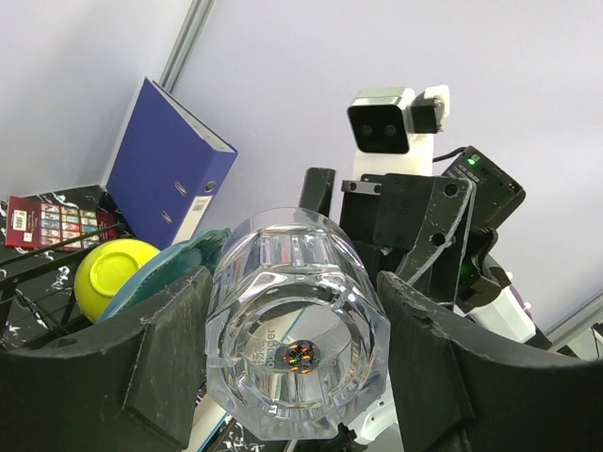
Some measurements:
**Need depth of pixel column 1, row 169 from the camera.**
0.69 m

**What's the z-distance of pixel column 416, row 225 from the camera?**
0.24 m

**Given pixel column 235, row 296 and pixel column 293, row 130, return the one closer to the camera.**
Pixel column 235, row 296

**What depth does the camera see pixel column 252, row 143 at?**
0.87 m

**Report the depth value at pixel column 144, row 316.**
0.09 m

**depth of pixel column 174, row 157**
0.77 m

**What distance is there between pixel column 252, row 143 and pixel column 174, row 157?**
0.18 m

